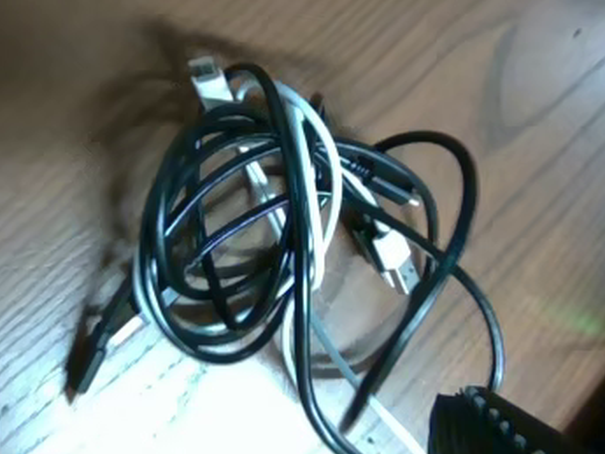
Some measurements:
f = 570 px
farther one between the spot at pixel (230, 37) and the spot at pixel (4, 270):
spot at pixel (230, 37)
range to the spot at pixel (393, 404) (mm):
272
camera depth of the spot at pixel (474, 365) (mm):
294
deeper of the spot at pixel (521, 444) and the spot at pixel (123, 4):
spot at pixel (123, 4)
measured depth of the spot at pixel (511, 302) (mm):
302
dist the spot at pixel (393, 404) to the spot at pixel (521, 444) (mm):
199
